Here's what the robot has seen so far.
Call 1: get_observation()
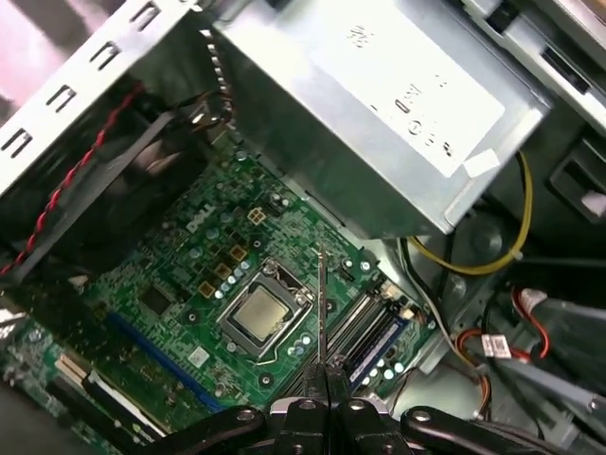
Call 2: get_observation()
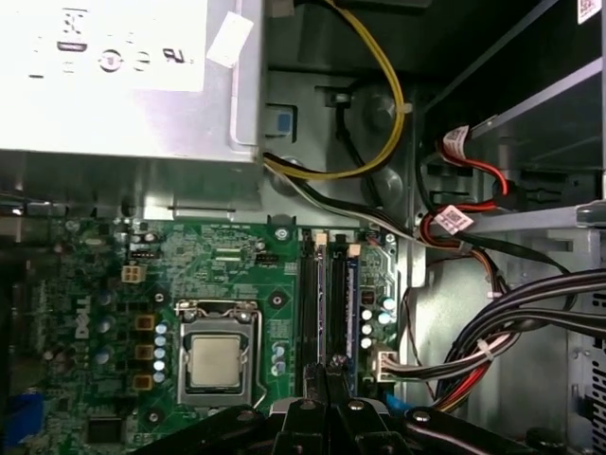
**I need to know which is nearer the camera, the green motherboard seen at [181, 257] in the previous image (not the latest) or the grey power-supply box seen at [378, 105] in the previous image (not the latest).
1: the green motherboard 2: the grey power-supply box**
2

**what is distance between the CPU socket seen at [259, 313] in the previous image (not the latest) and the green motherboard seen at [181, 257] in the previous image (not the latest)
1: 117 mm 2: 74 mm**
2

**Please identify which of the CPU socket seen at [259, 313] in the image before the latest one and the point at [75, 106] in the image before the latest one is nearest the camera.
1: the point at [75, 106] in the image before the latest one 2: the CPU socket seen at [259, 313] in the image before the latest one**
1

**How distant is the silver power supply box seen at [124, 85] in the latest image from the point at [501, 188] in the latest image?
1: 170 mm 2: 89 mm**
1

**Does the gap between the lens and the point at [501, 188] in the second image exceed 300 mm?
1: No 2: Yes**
1

